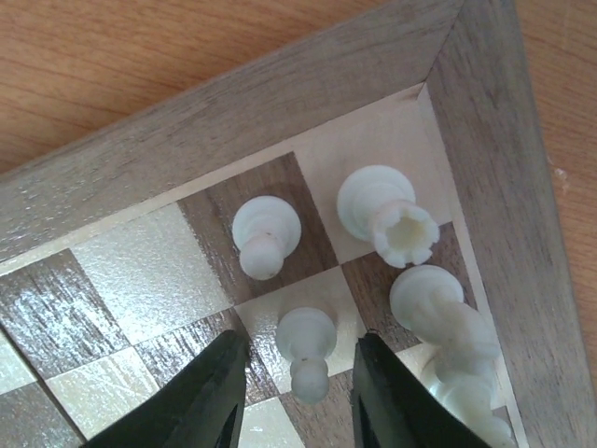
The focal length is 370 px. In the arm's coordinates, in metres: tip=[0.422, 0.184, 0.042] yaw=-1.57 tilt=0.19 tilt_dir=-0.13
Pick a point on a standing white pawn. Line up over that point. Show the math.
Standing white pawn: pixel (308, 348)
Going straight down, the gripper lands at: (302, 352)
Gap right in the picture ≈ 0.001 m
Gap up in the picture ≈ 0.006 m
Picture right, in the arm's axes = (cos(yaw), sin(yaw)) = (cos(-1.57), sin(-1.57)) = (0.001, -1.000)
Picture up, in the arm's axes = (-sin(yaw), cos(yaw)) = (1.000, 0.001)
Move = gap right * picture right + gap up * picture up = 0.001 * (0.001, -1.000) + 0.006 * (1.000, 0.001) = (0.006, -0.001) m
Goal = tip + move = (0.422, 0.184) + (0.006, -0.001) = (0.428, 0.183) m
Distance to move = sqrt(0.006^2 + (-0.001)^2) = 0.006 m
Already lined up (within 0.02 m)? 0.006 < 0.02, so yes
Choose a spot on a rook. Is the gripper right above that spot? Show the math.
Rook: pixel (384, 208)
Going straight down, the gripper lands at: (302, 352)
Gap right in the picture ≈ 0.014 m
Gap up in the picture ≈ 0.044 m
Picture right, in the arm's axes = (cos(yaw), sin(yaw)) = (cos(-1.57), sin(-1.57)) = (0.001, -1.000)
Picture up, in the arm's axes = (-sin(yaw), cos(yaw)) = (1.000, 0.001)
Move = gap right * picture right + gap up * picture up = 0.014 * (0.001, -1.000) + 0.044 * (1.000, 0.001) = (0.044, -0.014) m
Goal = tip + move = (0.422, 0.184) + (0.044, -0.014) = (0.466, 0.170) m
Distance to move = sqrt(0.044^2 + (-0.014)^2) = 0.046 m
Lined up (within 0.02 m)? 0.046 >= 0.02, so no
